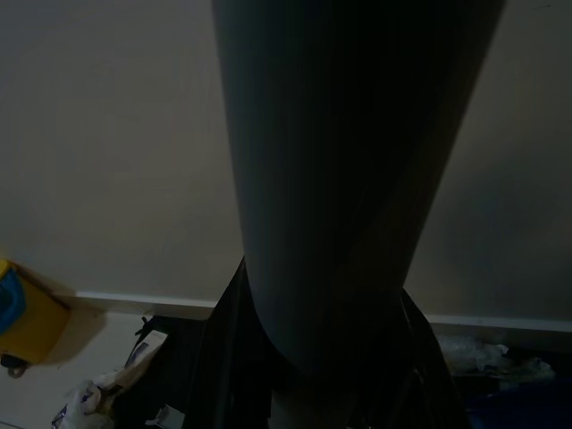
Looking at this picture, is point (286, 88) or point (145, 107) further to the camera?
point (145, 107)

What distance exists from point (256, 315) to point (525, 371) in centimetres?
44.7

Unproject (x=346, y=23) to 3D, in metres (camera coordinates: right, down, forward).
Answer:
(0.006, -0.021, 0.039)

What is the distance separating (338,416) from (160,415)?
47.4cm

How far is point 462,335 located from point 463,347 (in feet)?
0.05

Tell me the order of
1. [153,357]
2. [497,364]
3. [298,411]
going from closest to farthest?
[298,411]
[497,364]
[153,357]

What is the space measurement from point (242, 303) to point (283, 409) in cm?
2.7

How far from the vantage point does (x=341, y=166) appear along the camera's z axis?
1.93 inches

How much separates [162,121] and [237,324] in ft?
0.88

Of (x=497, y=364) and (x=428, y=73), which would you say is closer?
(x=428, y=73)

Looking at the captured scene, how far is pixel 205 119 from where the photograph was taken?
283mm

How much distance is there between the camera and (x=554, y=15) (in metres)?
0.19

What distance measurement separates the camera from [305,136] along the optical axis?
0.155ft

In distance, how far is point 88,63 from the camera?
0.878 feet

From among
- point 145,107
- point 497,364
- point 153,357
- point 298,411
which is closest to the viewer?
point 298,411

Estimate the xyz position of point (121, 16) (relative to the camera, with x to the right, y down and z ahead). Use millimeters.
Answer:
(-114, -132, 236)

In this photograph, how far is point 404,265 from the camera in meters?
0.06

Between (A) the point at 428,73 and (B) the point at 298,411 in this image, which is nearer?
(A) the point at 428,73

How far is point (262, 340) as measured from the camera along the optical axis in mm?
63

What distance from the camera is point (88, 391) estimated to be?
45.4cm

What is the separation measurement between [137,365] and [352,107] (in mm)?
560

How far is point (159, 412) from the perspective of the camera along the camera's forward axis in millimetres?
462

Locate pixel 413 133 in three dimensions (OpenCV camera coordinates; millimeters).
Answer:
(16, -11, 48)
